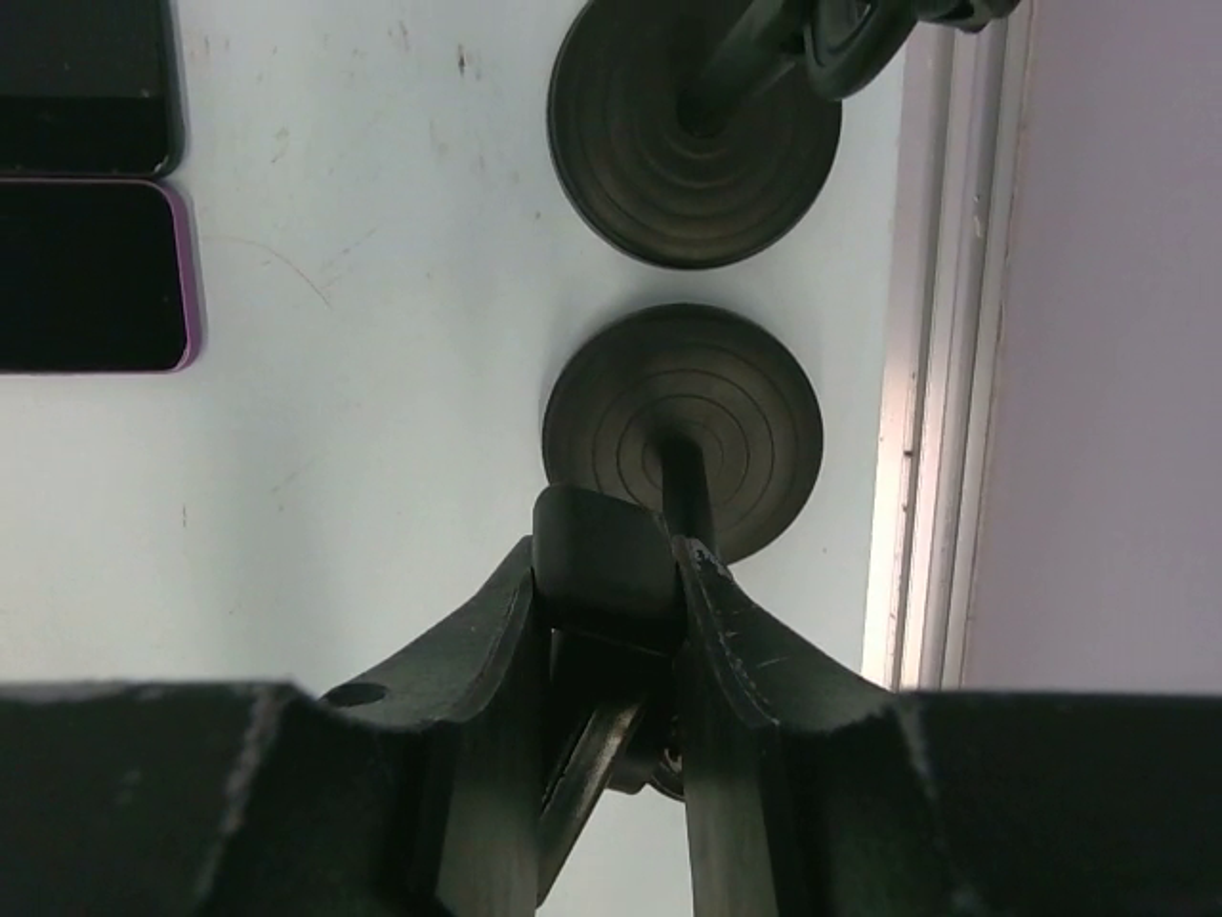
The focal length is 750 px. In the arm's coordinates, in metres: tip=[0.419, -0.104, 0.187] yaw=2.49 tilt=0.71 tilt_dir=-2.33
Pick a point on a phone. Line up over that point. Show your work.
Phone: pixel (96, 253)
Where the gripper would land: (613, 547)
Error right in the image: about -0.181 m
Error up in the image: about 0.071 m
Image right, in the arm's axes = (cos(yaw), sin(yaw)) = (cos(2.49), sin(2.49)) = (-0.795, 0.606)
Image up, in the arm's axes = (-sin(yaw), cos(yaw)) = (-0.606, -0.795)
Move = error right * image right + error up * image up = -0.181 * (-0.795, 0.606) + 0.071 * (-0.606, -0.795) = (0.101, -0.166) m
Goal = tip + move = (0.419, -0.104) + (0.101, -0.166) = (0.520, -0.270) m
Distance to move = sqrt(0.101^2 + (-0.166)^2) = 0.194 m
Lined up to begin with (within 0.02 m)? 0.194 >= 0.02, so no
